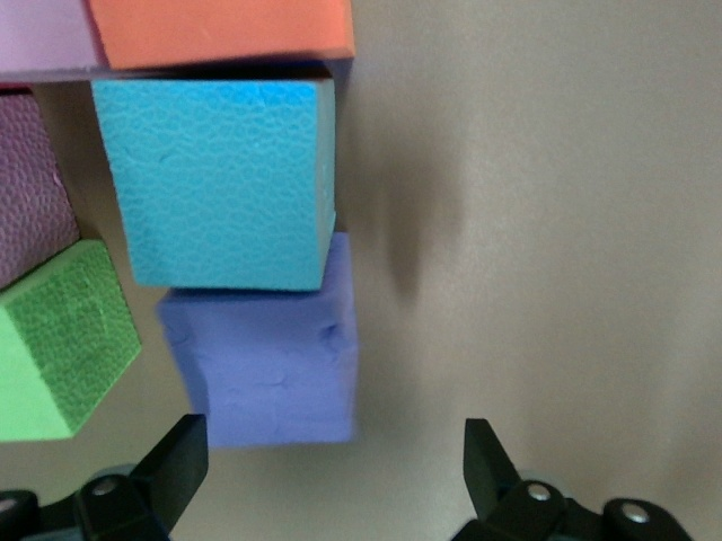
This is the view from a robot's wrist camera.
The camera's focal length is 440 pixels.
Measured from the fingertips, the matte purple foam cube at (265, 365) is 4.4 centimetres away.
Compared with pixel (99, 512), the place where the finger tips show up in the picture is higher.
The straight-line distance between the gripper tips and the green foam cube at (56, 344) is 11.1 centimetres.
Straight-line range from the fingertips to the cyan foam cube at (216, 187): 10.2 centimetres.
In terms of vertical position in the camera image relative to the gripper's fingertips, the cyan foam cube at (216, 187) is further up.
